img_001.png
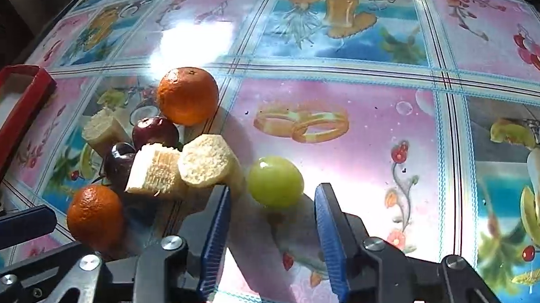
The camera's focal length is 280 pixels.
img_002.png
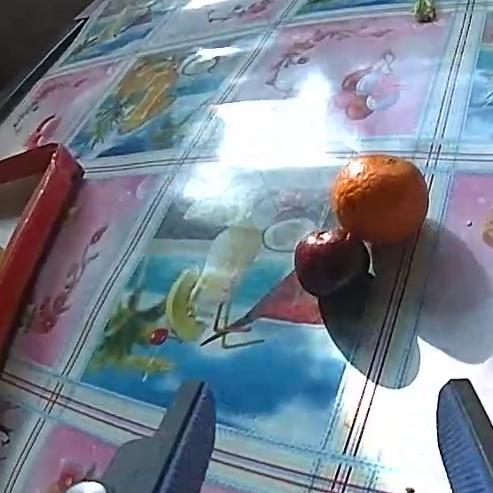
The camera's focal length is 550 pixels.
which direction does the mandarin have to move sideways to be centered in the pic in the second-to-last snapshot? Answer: Right.
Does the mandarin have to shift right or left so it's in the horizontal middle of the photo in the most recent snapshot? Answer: Left.
